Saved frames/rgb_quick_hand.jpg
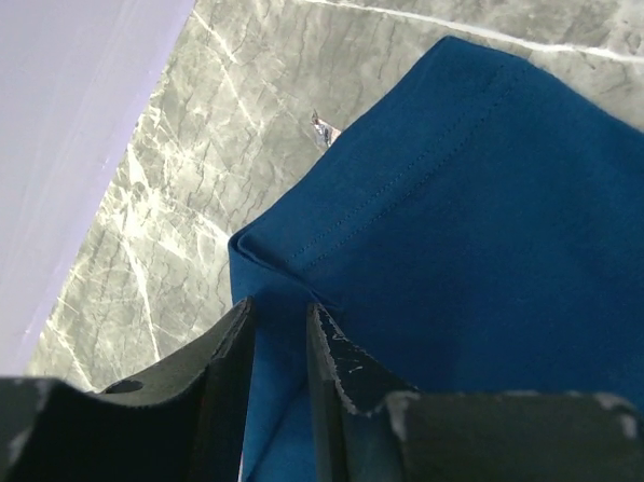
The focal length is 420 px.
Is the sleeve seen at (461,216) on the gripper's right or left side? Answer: With the gripper as reference, the sleeve seen at (461,216) sits to the right.
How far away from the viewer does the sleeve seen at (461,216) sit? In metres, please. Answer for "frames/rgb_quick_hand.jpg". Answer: The distance from the camera to the sleeve seen at (461,216) is 0.130 meters.
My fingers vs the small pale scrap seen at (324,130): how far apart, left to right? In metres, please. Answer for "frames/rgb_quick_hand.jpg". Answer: Relative to the jaws, the side-to-side position of the small pale scrap seen at (324,130) is 0.015 meters to the right.
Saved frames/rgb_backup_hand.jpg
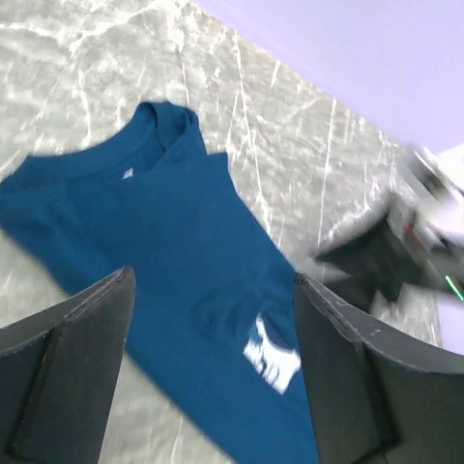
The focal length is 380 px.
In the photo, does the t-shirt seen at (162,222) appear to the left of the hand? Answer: yes
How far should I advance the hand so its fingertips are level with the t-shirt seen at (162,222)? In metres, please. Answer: The forward offset of the t-shirt seen at (162,222) from the gripper's fingertips along the gripper's pointing direction is 0.176 meters.
